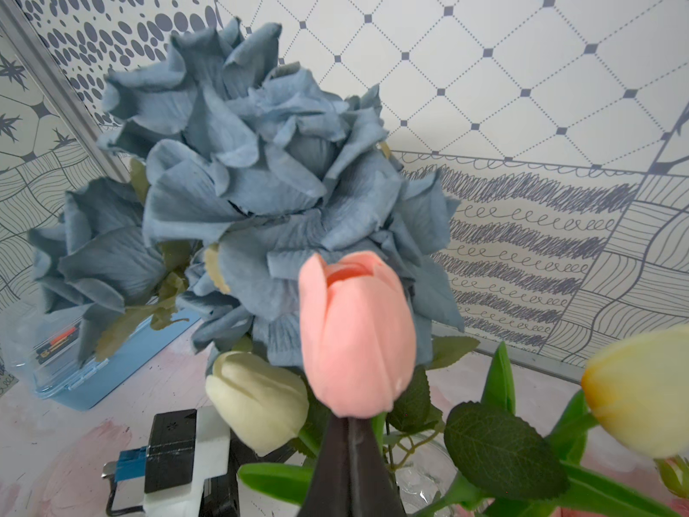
The depth at the point at (29,490) is 0.37 metres.
The depth at the point at (587,118) is 0.23 metres.
The depth at the point at (527,79) is 0.23 metres.
The depth at the point at (620,245) is 0.28 metres.
The depth at the point at (52,196) is 0.52 metres.
The depth at the point at (572,235) is 0.30 metres.
